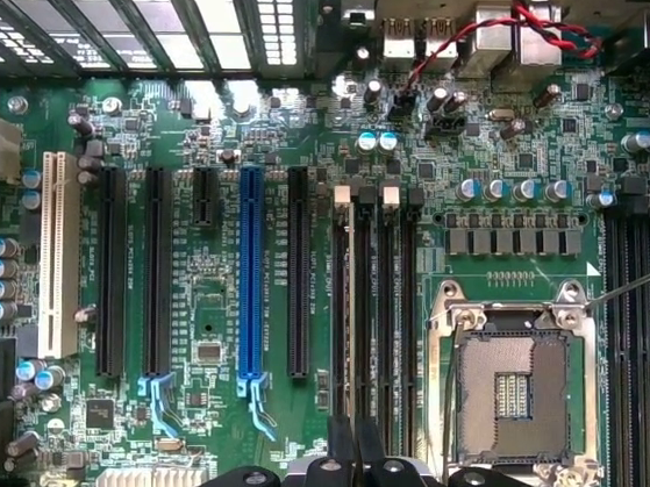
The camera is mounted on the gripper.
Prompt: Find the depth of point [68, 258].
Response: 191 mm

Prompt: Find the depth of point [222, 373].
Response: 199 mm

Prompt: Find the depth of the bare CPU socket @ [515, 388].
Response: 203 mm

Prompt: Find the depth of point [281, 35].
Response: 175 mm

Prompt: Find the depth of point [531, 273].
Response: 208 mm

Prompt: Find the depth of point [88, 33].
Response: 172 mm

